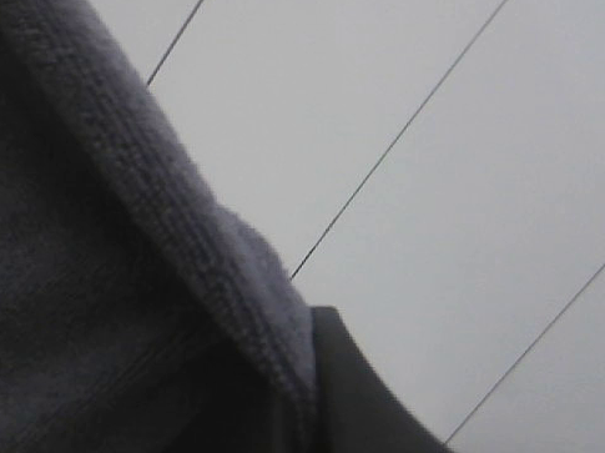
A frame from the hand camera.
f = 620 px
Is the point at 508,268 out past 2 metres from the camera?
No.
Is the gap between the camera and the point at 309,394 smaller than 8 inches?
Yes.
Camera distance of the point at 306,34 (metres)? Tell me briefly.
Measured from the camera, the point at 306,34 is 0.62 metres away.
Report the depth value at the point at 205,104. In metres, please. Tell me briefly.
The distance from the camera to the point at 205,104 is 0.66 metres.
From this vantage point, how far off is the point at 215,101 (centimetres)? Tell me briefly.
Looking through the camera, the point at 215,101 is about 66 centimetres away.
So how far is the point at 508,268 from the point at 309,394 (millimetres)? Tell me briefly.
As the crow flies, the point at 508,268 to the point at 309,394 is 727 millimetres.
